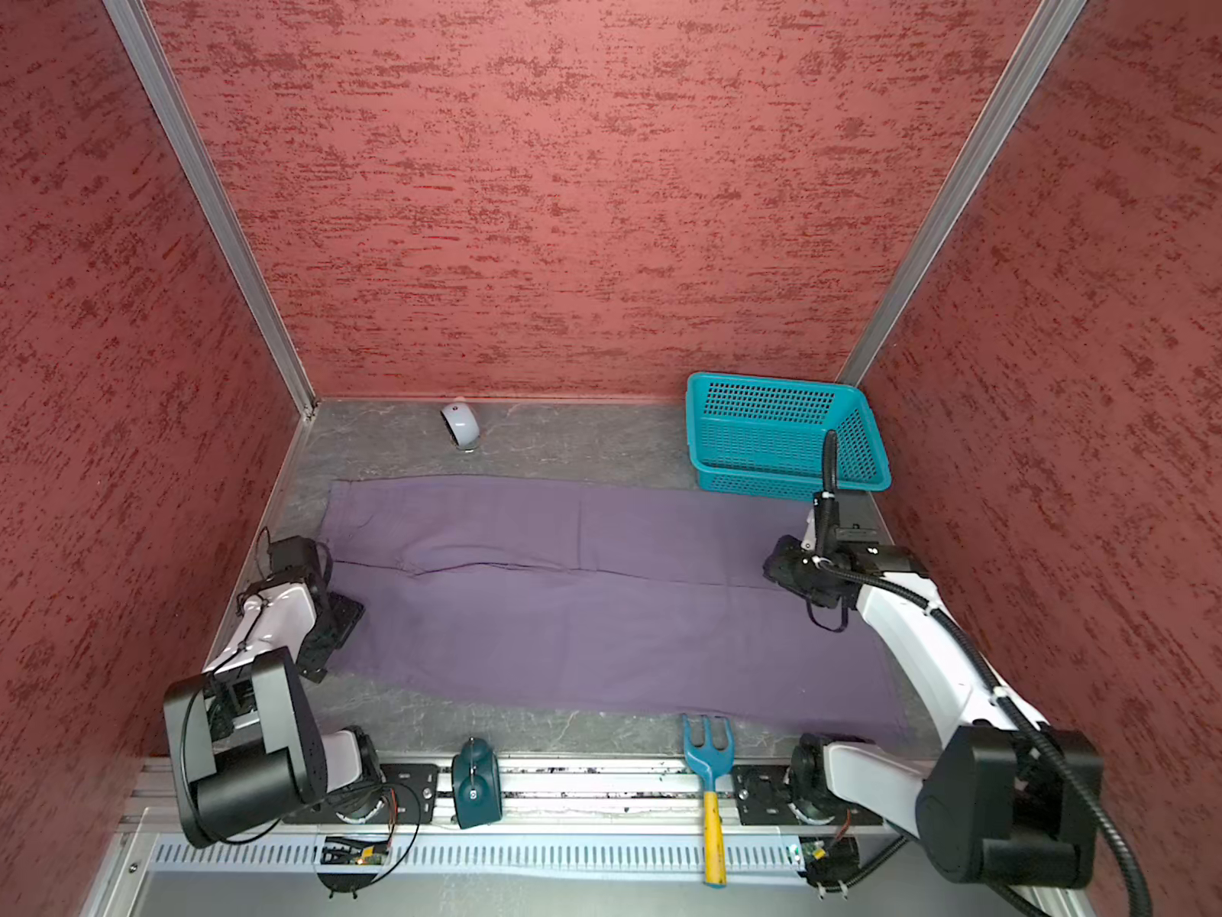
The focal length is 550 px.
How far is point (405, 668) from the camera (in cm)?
85.5
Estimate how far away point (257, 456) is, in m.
1.081
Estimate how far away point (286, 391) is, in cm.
120.9
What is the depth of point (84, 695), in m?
0.679
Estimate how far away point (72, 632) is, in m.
0.663
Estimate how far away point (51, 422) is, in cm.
62.8
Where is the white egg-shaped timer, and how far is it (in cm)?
(459, 418), 108.9 cm
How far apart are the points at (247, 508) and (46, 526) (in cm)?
42.0
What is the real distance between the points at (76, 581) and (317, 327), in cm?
62.2
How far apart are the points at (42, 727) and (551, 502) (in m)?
0.752
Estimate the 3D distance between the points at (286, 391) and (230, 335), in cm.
24.2
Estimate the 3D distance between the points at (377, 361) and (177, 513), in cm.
49.6
